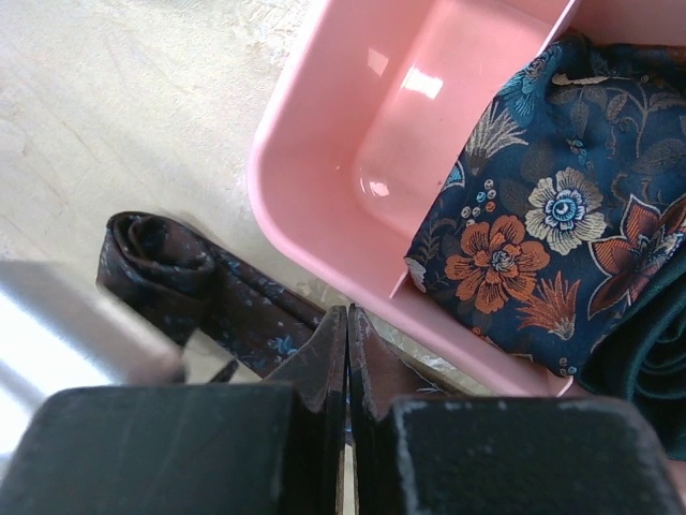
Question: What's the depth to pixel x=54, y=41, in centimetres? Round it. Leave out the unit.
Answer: 26

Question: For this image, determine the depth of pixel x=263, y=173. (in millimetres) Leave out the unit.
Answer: 140

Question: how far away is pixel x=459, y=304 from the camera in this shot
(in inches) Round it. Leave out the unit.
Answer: 5

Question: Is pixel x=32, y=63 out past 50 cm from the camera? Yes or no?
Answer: No

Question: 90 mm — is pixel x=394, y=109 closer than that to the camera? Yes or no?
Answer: No

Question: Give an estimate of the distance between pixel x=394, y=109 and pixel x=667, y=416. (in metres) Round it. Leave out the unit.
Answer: 0.16

